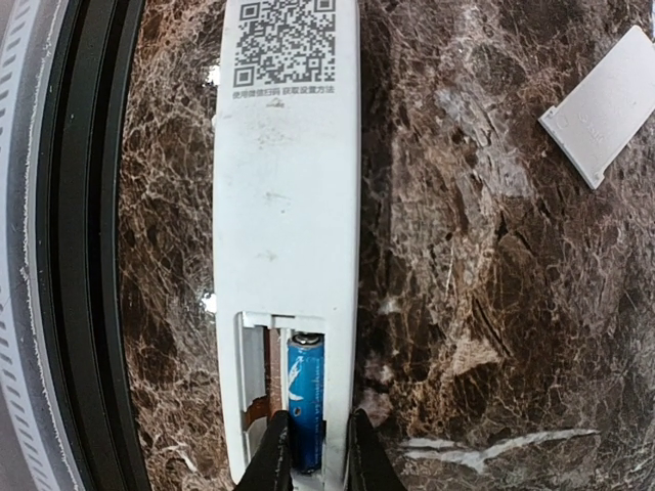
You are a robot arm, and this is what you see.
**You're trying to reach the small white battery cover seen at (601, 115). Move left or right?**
right

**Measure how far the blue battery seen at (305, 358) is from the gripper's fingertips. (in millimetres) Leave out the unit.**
27

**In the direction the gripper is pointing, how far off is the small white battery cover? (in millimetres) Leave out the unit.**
25

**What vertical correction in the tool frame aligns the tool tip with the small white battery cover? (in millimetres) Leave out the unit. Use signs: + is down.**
-90

